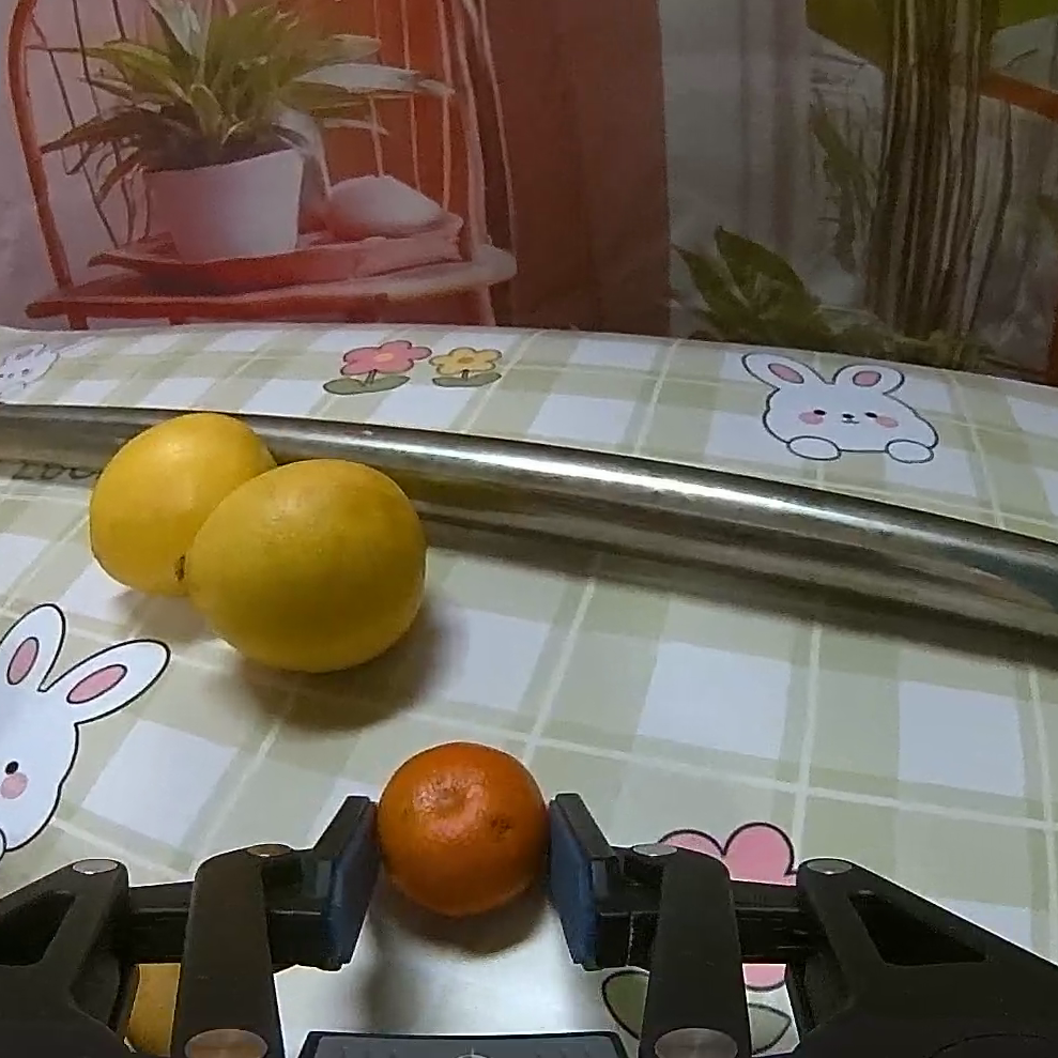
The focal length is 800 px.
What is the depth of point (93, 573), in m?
0.263
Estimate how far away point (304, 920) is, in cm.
9.7
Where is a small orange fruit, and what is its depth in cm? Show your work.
Pixel: (460, 824)
Edge pixels: (442, 745), (484, 912)
Span in the image = sqrt((484 - 442)^2 + (912 - 745)^2) = 172 px
True span ≈ 3.2 cm
Depth = focal length * true span / span in the image = 800 * 3.2 / 172 = 14.9 cm
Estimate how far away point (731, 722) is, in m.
0.187
